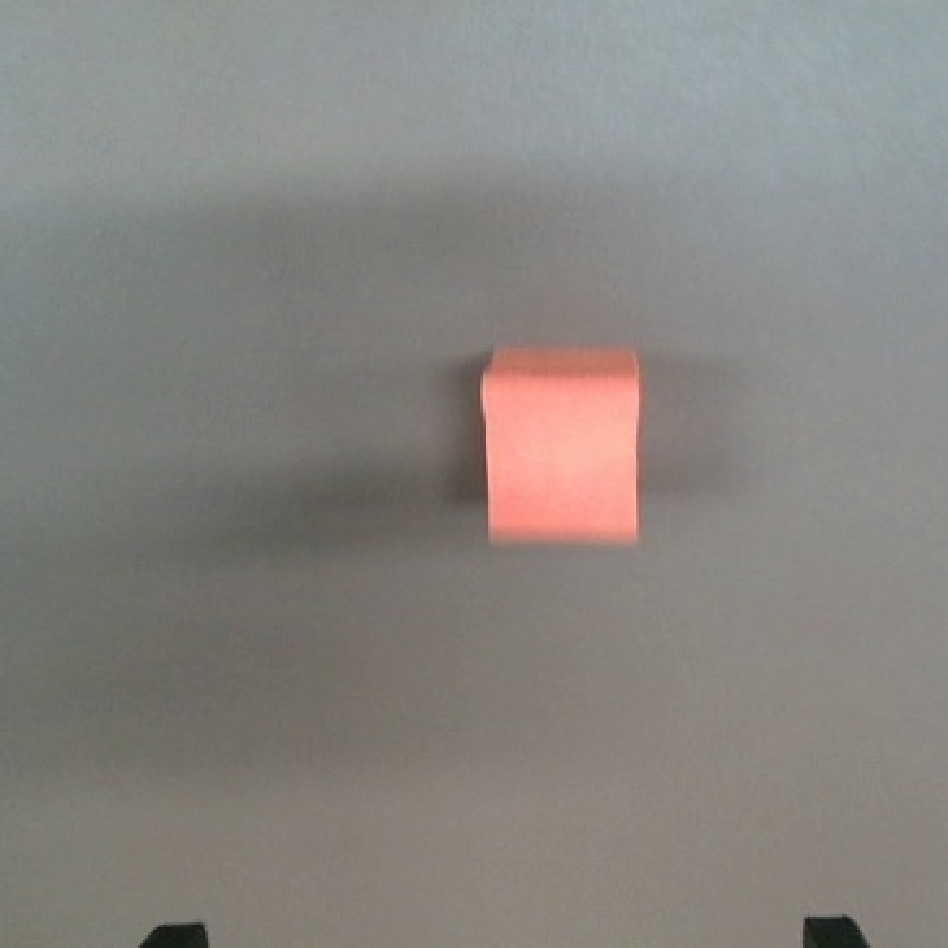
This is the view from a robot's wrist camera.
Question: How wide must the gripper open to fit around the orange block, in cm? Just the number.
Answer: 5.7

Question: From this vantage point, how far off is the orange block, in cm? Just the number.
Answer: 38.3

